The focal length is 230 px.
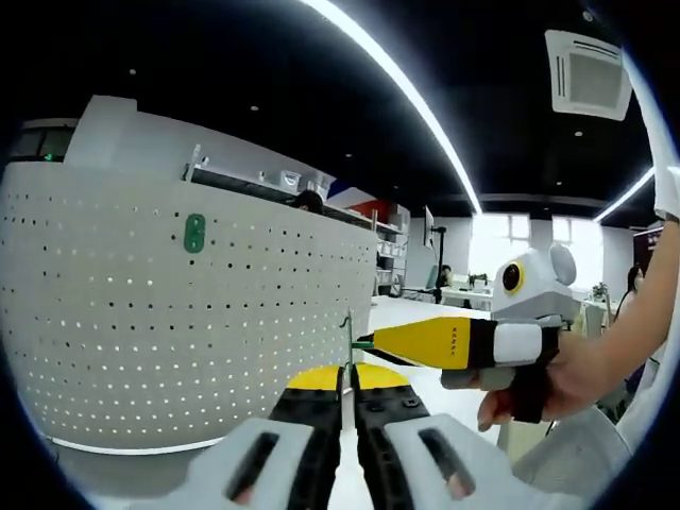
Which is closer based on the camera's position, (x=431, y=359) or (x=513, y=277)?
(x=431, y=359)

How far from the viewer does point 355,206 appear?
14.449 ft

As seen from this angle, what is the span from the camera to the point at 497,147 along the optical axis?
2540 millimetres

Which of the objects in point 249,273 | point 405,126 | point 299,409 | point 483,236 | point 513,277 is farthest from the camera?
point 483,236

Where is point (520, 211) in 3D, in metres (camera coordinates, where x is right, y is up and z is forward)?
(4.608, 1.258, 4.437)

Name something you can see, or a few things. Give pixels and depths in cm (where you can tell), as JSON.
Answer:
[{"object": "curved white perforated panel", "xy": [180, 319], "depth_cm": 20.3}, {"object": "small green plate", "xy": [193, 234], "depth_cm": 21.3}, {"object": "thin green mounting plate", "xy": [350, 343]}]

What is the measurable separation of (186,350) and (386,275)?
408.6cm

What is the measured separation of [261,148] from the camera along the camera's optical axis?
2759mm

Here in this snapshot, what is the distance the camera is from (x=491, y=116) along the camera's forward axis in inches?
76.37

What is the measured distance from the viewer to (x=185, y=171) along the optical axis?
1966 mm

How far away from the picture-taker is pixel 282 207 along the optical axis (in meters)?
0.305

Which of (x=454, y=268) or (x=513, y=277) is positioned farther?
(x=454, y=268)

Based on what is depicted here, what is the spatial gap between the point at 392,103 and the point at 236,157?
6.778ft

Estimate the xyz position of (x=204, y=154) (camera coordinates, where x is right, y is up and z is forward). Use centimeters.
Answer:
(-170.4, 129.2, 214.4)

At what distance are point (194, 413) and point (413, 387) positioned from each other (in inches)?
19.36

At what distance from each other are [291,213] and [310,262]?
8.6cm

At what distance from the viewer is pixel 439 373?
0.561 metres

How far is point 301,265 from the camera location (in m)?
0.341
